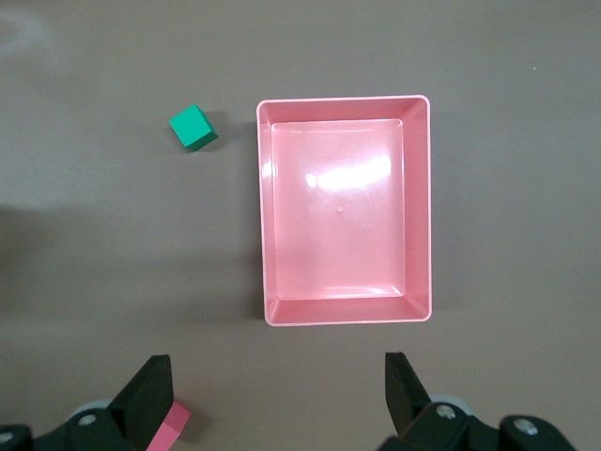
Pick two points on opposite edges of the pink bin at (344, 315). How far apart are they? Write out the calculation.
Physical size ≈ 32.3 cm
Opposite edges: (342, 97), (349, 322)
Size in the image = sqrt((349 - 342)^2 + (322 - 97)^2) = 225 px
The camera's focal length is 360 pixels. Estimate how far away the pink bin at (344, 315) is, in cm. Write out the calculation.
Distance from the camera = focal length * physical size / size in the image = 360 * 32.3 / 225 = 51.7 cm
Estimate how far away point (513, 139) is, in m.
0.60
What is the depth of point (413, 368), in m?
0.63
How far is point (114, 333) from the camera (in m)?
0.63
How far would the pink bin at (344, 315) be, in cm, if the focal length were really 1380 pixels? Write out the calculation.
Distance from the camera = focal length * physical size / size in the image = 1380 * 32.3 / 225 = 198.1 cm
